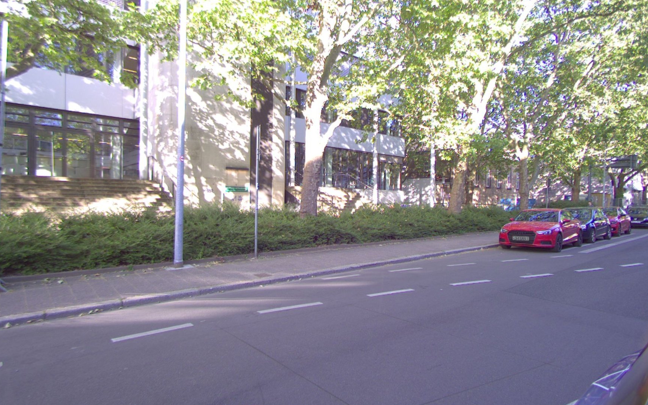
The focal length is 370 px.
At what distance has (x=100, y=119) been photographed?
71.0 ft

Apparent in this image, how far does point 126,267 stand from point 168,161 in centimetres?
987

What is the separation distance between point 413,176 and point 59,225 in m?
41.0

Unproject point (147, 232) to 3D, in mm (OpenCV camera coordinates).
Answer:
(-3922, 649, 8068)

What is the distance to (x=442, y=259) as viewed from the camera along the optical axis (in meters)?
10.5

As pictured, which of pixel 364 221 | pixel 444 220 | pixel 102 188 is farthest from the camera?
pixel 444 220

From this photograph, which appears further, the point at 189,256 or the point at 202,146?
the point at 202,146

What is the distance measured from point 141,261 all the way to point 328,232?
5.28m

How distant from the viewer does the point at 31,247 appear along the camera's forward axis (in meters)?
6.35

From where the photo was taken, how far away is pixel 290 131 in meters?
21.4

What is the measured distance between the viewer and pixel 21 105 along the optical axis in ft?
53.0

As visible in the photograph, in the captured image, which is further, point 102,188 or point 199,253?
point 102,188

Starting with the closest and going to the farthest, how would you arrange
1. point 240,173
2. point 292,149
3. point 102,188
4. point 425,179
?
1. point 102,188
2. point 240,173
3. point 292,149
4. point 425,179

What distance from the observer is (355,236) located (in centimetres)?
1204

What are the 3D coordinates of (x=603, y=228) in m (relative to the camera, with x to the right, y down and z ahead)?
(11.96, 1.08, 16.46)

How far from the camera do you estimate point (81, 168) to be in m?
20.8

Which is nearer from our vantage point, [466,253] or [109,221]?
[109,221]

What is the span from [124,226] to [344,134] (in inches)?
910

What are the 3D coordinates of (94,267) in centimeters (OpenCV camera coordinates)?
(-443, 121, 695)

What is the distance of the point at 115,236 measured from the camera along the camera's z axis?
765 cm

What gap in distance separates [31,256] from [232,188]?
1154 cm

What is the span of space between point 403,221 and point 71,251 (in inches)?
436

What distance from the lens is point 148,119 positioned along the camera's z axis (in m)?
17.2
